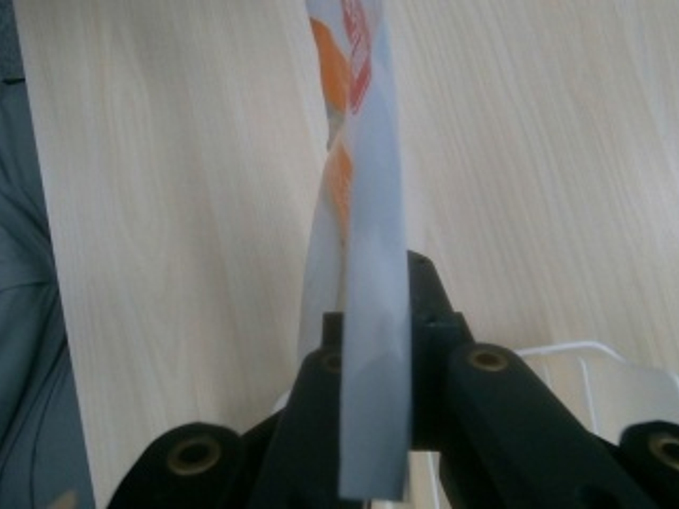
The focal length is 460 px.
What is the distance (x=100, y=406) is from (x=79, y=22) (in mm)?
275

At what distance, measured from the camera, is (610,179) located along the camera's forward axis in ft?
1.20

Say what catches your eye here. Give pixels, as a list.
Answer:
- pouch (363,200)

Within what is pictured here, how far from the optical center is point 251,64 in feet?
1.14

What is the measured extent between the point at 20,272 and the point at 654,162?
0.50 metres

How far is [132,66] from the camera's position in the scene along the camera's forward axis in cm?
33.9

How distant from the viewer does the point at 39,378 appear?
37.2cm

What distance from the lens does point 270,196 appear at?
1.098 feet

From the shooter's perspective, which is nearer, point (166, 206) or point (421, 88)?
point (166, 206)

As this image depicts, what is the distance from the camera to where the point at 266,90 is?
0.35m

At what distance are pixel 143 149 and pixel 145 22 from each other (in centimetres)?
10.0

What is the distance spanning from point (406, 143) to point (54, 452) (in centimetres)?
37.2

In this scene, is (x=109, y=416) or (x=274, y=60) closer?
(x=109, y=416)

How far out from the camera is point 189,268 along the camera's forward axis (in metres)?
0.32

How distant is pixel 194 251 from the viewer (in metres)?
0.32

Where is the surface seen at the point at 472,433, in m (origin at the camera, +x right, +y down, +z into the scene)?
(0.018, 0.024, 0.061)

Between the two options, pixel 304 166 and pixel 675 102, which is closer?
pixel 304 166

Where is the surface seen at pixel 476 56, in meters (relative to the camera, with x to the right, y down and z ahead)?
(0.110, -0.160, 0.369)
